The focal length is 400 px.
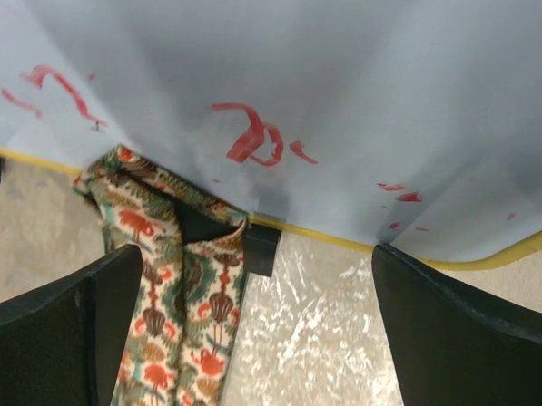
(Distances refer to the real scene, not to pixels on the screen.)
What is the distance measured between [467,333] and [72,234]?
197 mm

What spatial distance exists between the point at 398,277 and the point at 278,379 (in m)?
0.120

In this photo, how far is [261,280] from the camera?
19.9cm

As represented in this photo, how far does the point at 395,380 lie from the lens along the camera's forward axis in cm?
20.1

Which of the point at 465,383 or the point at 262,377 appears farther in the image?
the point at 262,377

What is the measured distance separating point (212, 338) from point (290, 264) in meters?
0.059

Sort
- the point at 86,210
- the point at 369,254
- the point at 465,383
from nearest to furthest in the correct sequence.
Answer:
the point at 465,383, the point at 369,254, the point at 86,210

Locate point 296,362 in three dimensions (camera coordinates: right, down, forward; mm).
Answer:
(13, 85, 208)

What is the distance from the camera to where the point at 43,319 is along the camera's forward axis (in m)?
0.080

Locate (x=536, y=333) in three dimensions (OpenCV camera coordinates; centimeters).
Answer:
(4.5, 2.2, 6.7)

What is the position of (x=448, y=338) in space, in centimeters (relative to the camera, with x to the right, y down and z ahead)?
(4.1, 3.2, 9.1)

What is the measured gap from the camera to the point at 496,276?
0.588ft

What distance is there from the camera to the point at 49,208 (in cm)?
20.9

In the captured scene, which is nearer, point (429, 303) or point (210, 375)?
point (429, 303)

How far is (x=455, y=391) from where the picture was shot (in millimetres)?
88

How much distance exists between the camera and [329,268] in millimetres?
191

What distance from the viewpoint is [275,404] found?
21.7 centimetres

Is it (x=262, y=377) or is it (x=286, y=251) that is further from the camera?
(x=262, y=377)

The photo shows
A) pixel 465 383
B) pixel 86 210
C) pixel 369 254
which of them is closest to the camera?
pixel 465 383

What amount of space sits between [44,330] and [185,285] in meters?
0.117

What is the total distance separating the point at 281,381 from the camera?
21.3 centimetres

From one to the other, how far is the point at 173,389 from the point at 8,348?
167 mm
